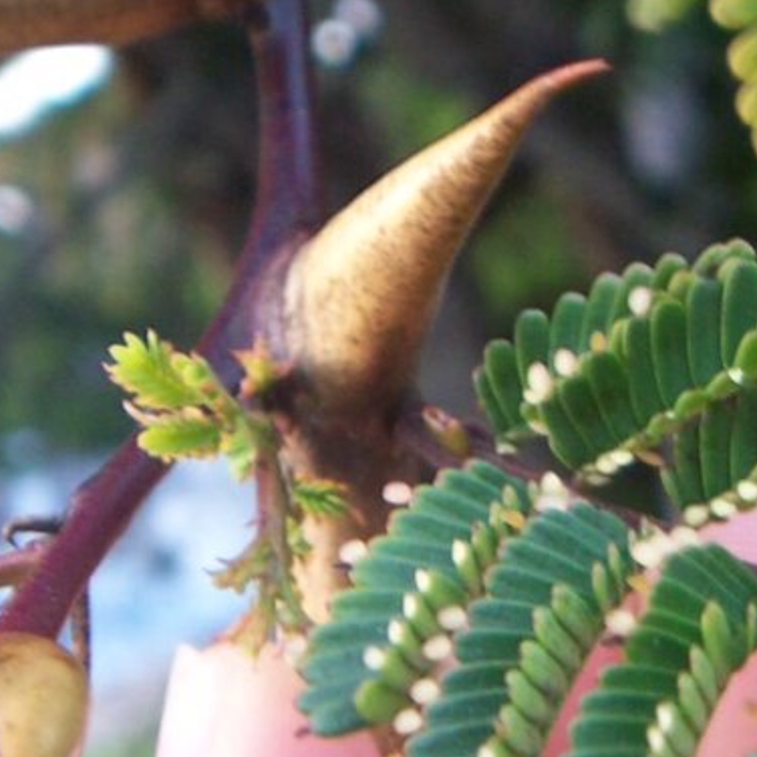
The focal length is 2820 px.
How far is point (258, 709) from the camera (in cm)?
19.9
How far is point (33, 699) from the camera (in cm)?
14.0
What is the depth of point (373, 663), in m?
0.140
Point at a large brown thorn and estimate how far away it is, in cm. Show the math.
Location: (399, 260)
Opposite edges: (307, 415), (590, 61)
Size in the image = √((590 - 307)² + (415 - 61)²) = 453 px
Actual size ≈ 2.5 cm
Distance from the camera = focal length × actual size / size in the image = 2820 × 2.5 / 453 = 15.6 cm
